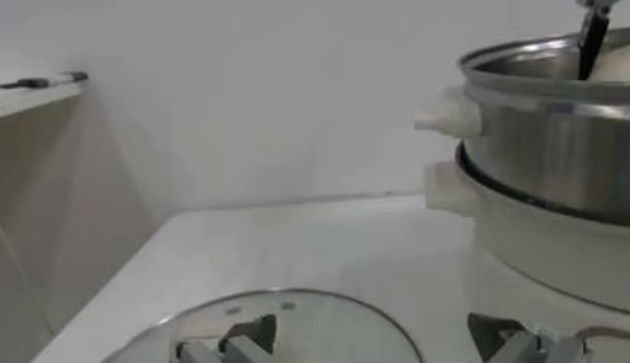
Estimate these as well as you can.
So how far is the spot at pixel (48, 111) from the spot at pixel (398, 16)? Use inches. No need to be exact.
About 20 inches, straight-line.

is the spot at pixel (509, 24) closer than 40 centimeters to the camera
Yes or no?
no

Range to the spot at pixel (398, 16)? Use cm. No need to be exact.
About 62 centimeters.

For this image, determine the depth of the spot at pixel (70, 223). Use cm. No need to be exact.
Close to 79 centimeters.

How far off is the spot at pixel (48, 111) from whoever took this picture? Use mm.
It's roughly 732 millimeters from the lens.

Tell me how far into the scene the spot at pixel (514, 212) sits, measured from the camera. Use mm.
Approximately 289 millimeters.

